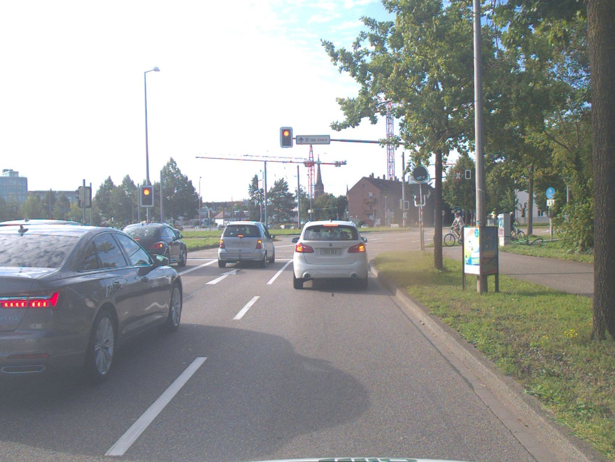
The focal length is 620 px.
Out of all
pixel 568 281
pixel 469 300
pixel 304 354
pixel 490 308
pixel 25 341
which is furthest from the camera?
pixel 568 281

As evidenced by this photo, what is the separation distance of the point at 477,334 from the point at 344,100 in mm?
12547

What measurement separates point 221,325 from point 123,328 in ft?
9.29

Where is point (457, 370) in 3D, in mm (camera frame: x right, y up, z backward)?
(1593, -1407, -6514)

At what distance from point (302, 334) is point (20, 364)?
427 cm

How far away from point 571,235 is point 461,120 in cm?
569

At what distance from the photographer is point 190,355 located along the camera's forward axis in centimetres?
729

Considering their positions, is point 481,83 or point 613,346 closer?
point 613,346

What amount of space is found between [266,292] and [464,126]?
20.9 ft

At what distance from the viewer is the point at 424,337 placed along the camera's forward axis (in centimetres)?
844

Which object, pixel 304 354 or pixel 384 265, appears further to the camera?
pixel 384 265

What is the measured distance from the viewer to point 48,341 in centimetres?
502

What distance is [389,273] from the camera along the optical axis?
54.5 feet

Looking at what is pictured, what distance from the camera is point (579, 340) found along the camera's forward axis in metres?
6.48

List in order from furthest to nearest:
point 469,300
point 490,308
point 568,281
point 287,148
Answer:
1. point 287,148
2. point 568,281
3. point 469,300
4. point 490,308

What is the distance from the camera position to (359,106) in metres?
17.9

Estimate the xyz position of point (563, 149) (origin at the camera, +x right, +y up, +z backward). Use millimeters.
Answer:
(8840, 2681, -21021)

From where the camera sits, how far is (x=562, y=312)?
8776 millimetres

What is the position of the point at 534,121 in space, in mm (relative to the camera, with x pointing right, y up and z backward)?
(5810, 2664, -15671)

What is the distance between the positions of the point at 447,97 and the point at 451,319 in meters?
6.40

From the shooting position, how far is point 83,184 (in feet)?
98.0

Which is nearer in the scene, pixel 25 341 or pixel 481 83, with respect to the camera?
pixel 25 341

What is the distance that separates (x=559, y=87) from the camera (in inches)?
516
